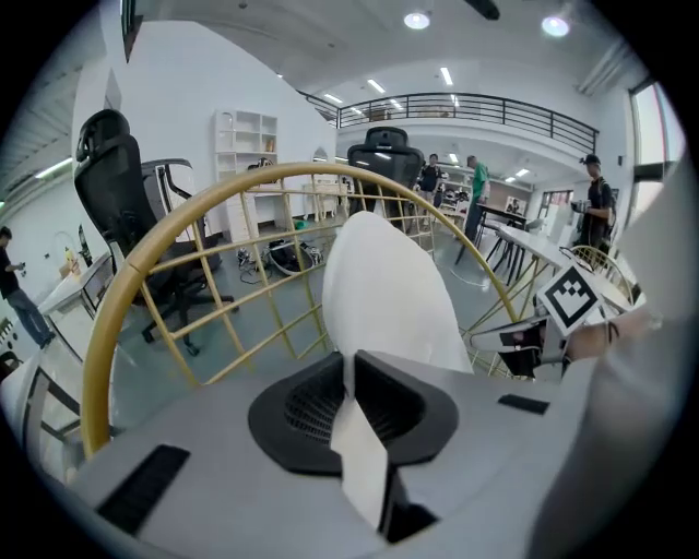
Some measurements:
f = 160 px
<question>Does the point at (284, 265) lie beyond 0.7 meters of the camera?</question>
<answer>Yep</answer>
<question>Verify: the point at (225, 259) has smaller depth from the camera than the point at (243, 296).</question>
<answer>Nope</answer>
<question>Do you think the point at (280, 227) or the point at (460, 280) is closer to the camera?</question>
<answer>point at (460, 280)</answer>
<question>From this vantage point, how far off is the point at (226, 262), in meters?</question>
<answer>1.48</answer>
